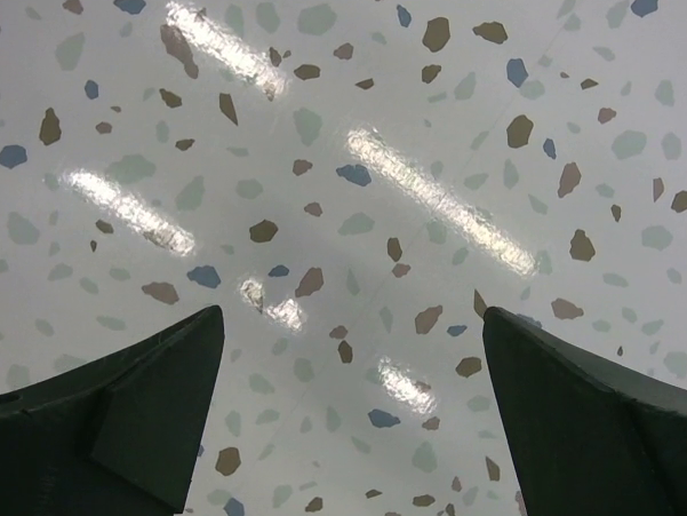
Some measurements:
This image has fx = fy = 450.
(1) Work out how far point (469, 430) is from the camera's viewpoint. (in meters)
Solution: 0.272
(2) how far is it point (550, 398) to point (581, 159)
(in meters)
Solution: 0.203
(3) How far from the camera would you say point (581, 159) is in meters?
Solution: 0.256
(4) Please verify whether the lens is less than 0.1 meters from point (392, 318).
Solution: No.
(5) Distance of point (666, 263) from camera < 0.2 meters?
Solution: No.
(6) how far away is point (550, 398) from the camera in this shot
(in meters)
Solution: 0.097
